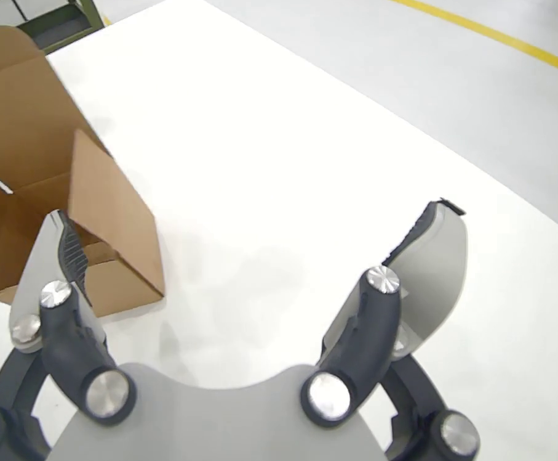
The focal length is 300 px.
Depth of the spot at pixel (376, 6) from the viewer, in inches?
About 63.6 inches.

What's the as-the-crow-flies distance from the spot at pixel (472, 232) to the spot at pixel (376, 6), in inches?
About 75.4 inches.

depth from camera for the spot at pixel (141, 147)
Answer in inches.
About 11.9 inches.

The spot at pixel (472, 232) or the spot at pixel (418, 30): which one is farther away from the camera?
The spot at pixel (418, 30).

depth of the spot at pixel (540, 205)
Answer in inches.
About 38.4 inches.

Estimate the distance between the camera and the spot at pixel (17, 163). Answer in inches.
About 6.3 inches.

